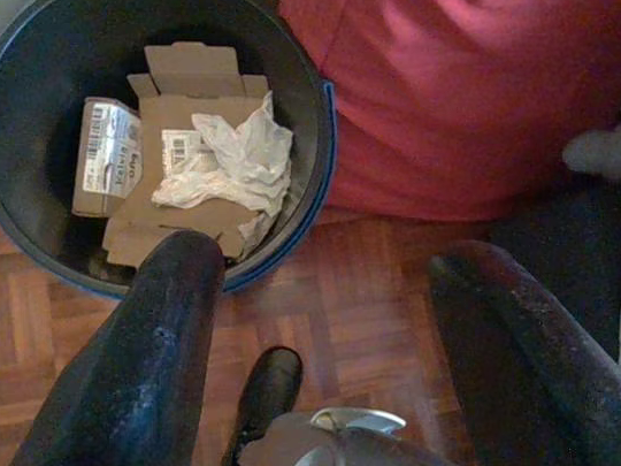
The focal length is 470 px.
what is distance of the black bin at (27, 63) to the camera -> around 16.4 inches
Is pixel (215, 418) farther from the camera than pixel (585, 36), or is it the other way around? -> pixel (215, 418)
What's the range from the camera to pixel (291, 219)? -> around 15.2 inches
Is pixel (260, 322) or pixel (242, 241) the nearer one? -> pixel (242, 241)
